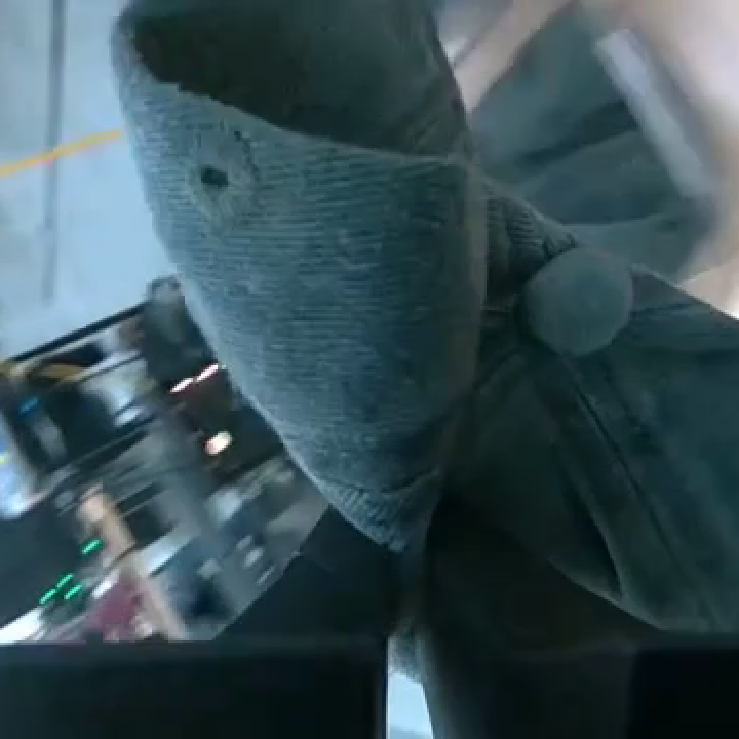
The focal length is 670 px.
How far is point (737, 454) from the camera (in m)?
0.110
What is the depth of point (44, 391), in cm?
275.3
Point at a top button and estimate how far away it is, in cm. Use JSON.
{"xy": [577, 296], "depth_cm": 10.6}
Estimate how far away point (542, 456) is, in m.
0.110
